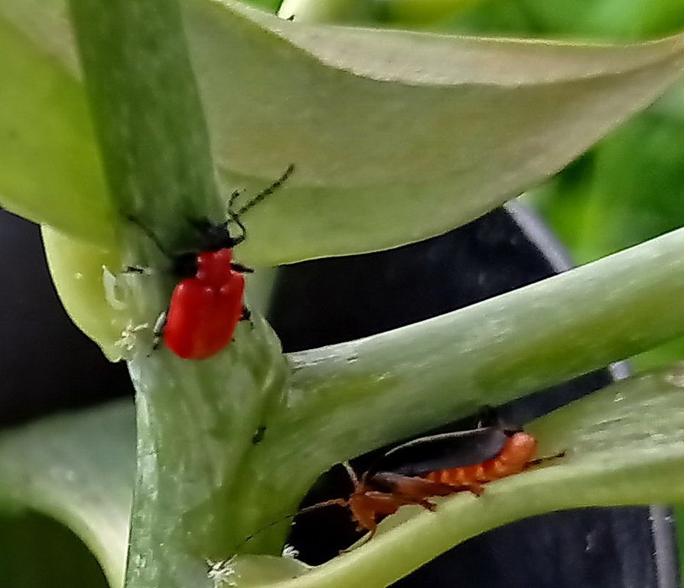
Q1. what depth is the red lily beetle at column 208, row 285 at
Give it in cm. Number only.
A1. 7

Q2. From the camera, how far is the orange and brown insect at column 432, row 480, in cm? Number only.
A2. 8

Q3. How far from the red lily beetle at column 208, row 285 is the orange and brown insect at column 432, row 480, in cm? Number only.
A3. 2

